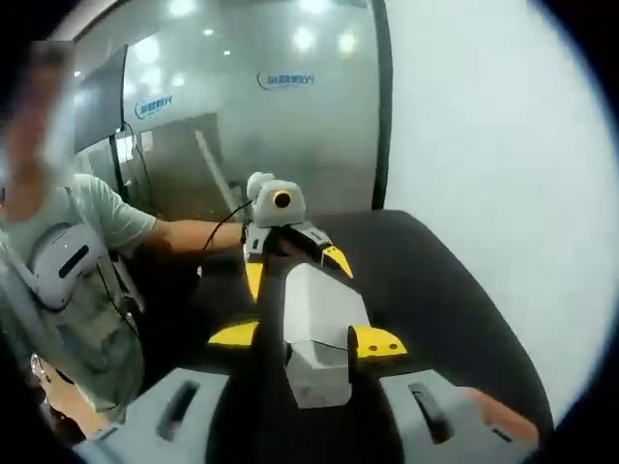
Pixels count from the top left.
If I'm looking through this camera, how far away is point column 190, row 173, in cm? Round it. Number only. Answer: 85
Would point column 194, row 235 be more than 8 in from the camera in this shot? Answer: Yes
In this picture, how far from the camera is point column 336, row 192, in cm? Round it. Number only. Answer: 97
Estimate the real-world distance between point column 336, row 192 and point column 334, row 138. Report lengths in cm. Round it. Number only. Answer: 26
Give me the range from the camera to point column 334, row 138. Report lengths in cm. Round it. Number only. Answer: 83
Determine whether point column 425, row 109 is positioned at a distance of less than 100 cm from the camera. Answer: Yes
